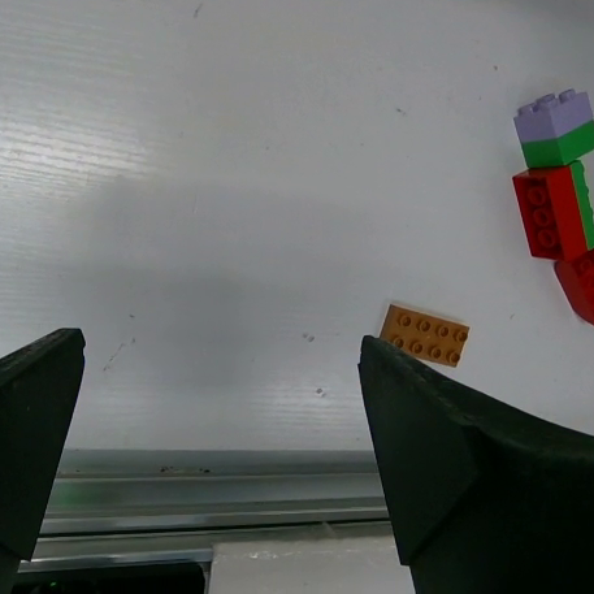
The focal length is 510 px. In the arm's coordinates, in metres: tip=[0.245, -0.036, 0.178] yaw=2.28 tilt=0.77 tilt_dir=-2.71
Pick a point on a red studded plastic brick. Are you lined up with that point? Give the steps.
Red studded plastic brick: pixel (590, 281)
Where the gripper would land if it went straight down: (158, 274)
Offset right in the image ≈ 0.311 m
Offset up in the image ≈ -0.010 m
Image right, in the arm's axes = (cos(yaw), sin(yaw)) = (cos(2.28), sin(2.28)) = (-0.651, 0.759)
Image up, in the arm's axes = (-sin(yaw), cos(yaw)) = (-0.759, -0.651)
Move = offset right * image right + offset up * image up = 0.311 * (-0.651, 0.759) + (-0.010) * (-0.759, -0.651) = (-0.195, 0.243) m
Target = tip + move = (0.245, -0.036) + (-0.195, 0.243) = (0.050, 0.207) m
Length of the move = sqrt((-0.195)^2 + 0.243^2) = 0.312 m
Lined up (within 0.02 m)? 0.312 >= 0.02, so no
